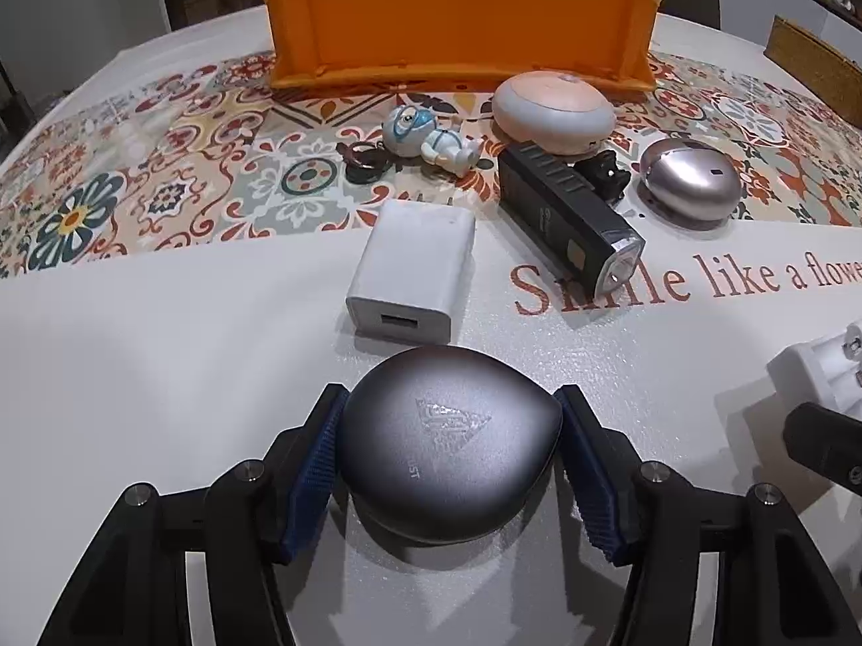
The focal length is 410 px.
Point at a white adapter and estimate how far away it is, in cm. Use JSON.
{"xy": [402, 295], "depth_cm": 12.8}
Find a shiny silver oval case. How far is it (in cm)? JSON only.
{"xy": [687, 175], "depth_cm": 17.1}
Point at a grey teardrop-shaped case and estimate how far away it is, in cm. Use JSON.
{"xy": [447, 439], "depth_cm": 9.3}
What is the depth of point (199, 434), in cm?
11.7
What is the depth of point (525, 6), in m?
0.219
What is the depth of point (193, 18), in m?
0.898
